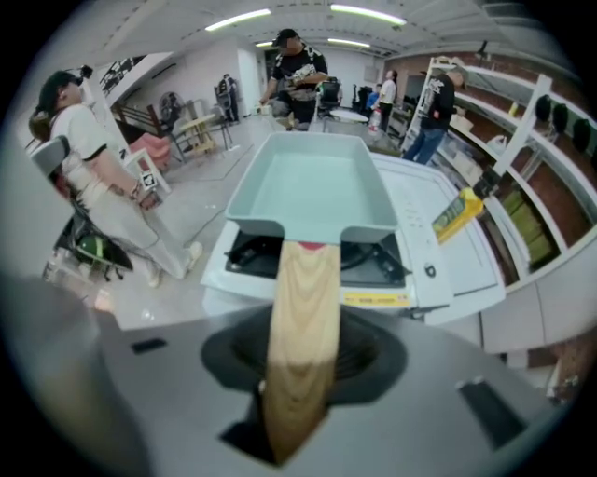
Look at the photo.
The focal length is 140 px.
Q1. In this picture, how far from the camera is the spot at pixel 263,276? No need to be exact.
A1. Around 6 in.

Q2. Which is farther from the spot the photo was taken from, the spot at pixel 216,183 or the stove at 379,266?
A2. The spot at pixel 216,183, I'd say.

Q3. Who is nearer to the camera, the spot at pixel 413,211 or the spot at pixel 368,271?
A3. The spot at pixel 368,271 is nearer the lens.

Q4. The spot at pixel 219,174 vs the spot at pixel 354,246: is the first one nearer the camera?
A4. no

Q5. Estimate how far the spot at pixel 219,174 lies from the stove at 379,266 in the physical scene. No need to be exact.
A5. That's roughly 91 in.

